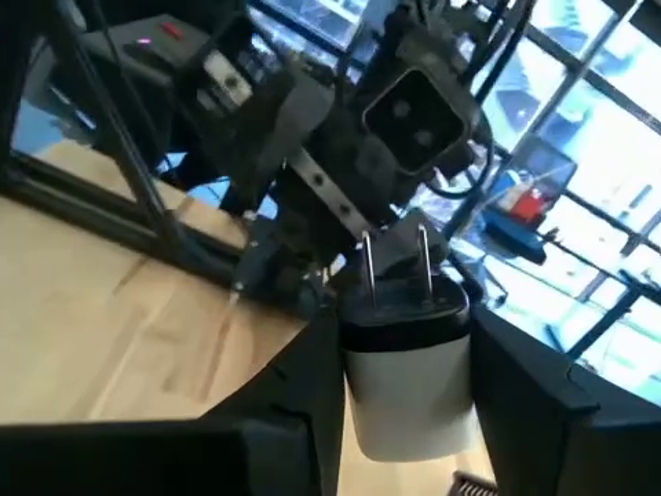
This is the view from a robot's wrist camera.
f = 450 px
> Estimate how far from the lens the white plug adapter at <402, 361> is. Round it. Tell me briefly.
Roughly 9 cm from the viewpoint.
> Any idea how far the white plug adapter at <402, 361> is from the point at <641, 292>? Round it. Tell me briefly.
About 305 cm.
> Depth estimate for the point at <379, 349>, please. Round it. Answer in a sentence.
The depth is 9 cm.
